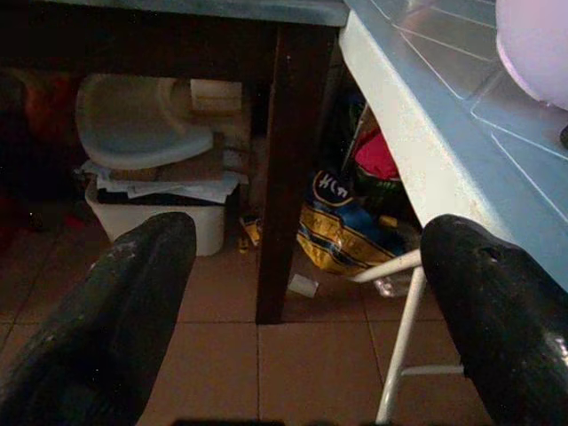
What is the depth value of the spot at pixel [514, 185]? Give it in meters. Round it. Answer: Around 0.15 meters
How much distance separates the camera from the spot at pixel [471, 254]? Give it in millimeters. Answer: Around 76 millimeters
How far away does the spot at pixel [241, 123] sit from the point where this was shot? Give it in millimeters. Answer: Around 908 millimeters
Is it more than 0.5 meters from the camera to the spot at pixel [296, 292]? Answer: Yes
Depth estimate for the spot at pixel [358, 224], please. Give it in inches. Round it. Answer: Around 31 inches
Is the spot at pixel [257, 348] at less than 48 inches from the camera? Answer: Yes
